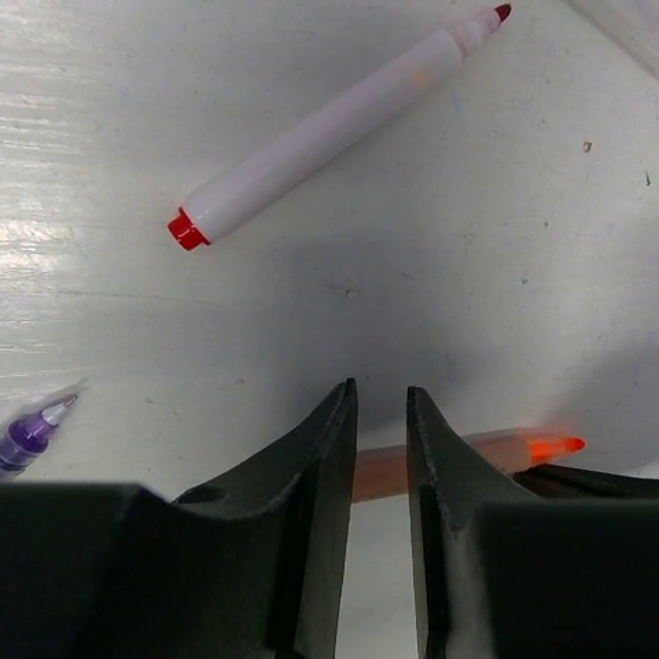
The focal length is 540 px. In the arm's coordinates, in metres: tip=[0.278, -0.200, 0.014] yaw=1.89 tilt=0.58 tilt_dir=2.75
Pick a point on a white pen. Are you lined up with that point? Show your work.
White pen: pixel (223, 205)
Spot straight below the gripper: (374, 385)
Error right in the image ≈ -0.035 m
Error up in the image ≈ 0.056 m
Image right, in the arm's axes = (cos(yaw), sin(yaw)) = (cos(1.89), sin(1.89)) = (-0.314, 0.949)
Image up, in the arm's axes = (-sin(yaw), cos(yaw)) = (-0.949, -0.314)
Move = error right · image right + error up · image up = -0.035 · (-0.314, 0.949) + 0.056 · (-0.949, -0.314) = (-0.042, -0.051) m
New position = tip + move = (0.278, -0.200) + (-0.042, -0.051) = (0.236, -0.251) m
Distance to move = √((-0.042)² + (-0.051)²) = 0.066 m
Lined up (within 0.02 m)? 0.066 ≥ 0.02, so no
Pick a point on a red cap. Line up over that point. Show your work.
Red cap: pixel (183, 229)
Spot straight below the gripper: (374, 385)
Error right in the image ≈ -0.044 m
Error up in the image ≈ 0.052 m
Image right, in the arm's axes = (cos(yaw), sin(yaw)) = (cos(1.89), sin(1.89)) = (-0.314, 0.949)
Image up, in the arm's axes = (-sin(yaw), cos(yaw)) = (-0.949, -0.314)
Move = error right · image right + error up · image up = -0.044 · (-0.314, 0.949) + 0.052 · (-0.949, -0.314) = (-0.036, -0.058) m
New position = tip + move = (0.278, -0.200) + (-0.036, -0.058) = (0.242, -0.258) m
Distance to move = √((-0.036)² + (-0.058)²) = 0.068 m
Lined up before moving (within 0.02 m)? 0.068 ≥ 0.02, so no
